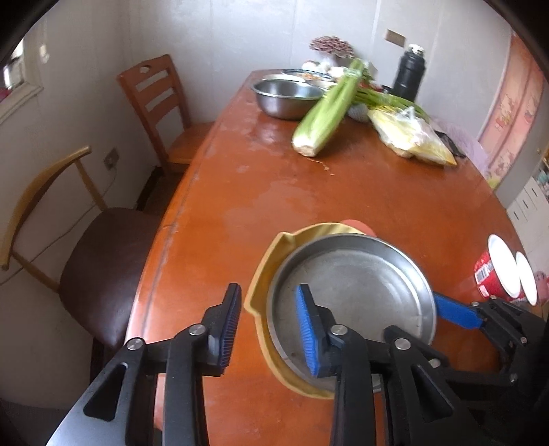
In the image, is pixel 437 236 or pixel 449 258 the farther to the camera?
pixel 437 236

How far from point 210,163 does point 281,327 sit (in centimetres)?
26.5

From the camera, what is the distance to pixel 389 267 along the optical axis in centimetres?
17.2

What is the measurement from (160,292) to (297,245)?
142mm

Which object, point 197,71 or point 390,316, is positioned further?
point 197,71

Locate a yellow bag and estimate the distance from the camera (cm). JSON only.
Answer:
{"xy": [412, 137], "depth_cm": 32.1}

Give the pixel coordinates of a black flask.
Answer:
[410, 74]

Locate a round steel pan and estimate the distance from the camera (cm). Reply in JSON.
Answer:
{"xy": [353, 288], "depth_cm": 16.6}

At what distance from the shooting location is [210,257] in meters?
0.214

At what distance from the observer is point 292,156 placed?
326 mm

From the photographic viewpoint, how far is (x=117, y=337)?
1.266 ft

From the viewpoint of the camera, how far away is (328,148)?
1.151ft

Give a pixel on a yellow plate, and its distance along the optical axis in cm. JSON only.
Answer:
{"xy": [264, 274], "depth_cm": 15.3}

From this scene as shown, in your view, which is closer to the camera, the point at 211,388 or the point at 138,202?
the point at 211,388

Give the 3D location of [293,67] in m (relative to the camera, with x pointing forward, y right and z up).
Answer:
(0.815, 0.114, 0.839)

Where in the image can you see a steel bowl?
(288,94)

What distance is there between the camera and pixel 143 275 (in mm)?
196

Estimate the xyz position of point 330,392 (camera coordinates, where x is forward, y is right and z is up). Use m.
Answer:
(0.104, 0.038, -0.100)

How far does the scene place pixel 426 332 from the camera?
4.56 inches

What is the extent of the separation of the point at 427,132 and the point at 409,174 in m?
0.170

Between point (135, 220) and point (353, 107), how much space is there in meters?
0.722

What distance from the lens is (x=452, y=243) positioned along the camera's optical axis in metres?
0.242
